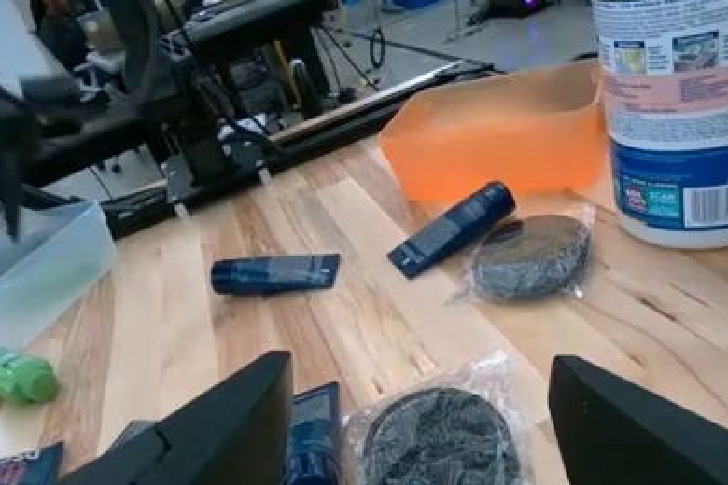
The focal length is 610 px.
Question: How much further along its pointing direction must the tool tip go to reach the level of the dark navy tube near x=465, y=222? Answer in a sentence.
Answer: In the gripper's forward direction, the gap from the tips to the dark navy tube near x=465, y=222 measures 13.8 inches.

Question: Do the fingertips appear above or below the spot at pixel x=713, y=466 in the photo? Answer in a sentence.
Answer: The fingertips appear above the spot at pixel x=713, y=466 in the photo.

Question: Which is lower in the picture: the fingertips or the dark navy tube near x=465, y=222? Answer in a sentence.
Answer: In the picture, the fingertips appear lower than the dark navy tube near x=465, y=222.

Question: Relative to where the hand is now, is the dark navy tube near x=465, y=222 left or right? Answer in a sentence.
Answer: To reach the dark navy tube near x=465, y=222, the hand has to go right.

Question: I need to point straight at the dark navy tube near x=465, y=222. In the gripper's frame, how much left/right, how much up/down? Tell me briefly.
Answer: Go 2.6 inches right and 2.7 inches down.

